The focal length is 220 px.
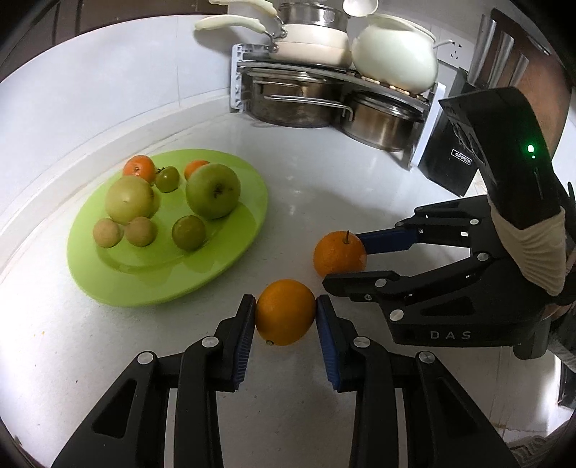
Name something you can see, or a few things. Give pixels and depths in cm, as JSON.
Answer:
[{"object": "green plate", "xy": [251, 216], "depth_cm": 19.0}, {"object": "stemmed orange", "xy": [337, 254], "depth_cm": 15.3}]

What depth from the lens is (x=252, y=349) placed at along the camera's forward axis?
0.133 m

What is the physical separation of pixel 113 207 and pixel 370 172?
32.8cm

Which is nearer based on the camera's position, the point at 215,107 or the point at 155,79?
the point at 155,79

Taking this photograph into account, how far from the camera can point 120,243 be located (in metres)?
0.168

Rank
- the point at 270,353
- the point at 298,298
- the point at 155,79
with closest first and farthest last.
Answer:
1. the point at 298,298
2. the point at 270,353
3. the point at 155,79

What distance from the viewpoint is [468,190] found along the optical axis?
0.335m

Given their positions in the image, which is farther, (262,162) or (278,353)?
(262,162)

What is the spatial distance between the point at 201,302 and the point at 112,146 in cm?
31.2

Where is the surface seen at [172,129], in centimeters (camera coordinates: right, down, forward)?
(-21.3, -21.7, 34.0)

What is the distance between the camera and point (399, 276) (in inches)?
4.56

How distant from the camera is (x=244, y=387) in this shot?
0.378 feet

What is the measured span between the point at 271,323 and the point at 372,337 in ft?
0.283

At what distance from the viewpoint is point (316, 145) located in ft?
1.126

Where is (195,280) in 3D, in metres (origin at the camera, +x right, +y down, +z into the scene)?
(-0.062, 0.025, 0.143)

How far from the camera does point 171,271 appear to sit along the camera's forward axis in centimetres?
15.0

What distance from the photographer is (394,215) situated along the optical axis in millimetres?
242

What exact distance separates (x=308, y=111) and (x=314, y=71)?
0.085 metres
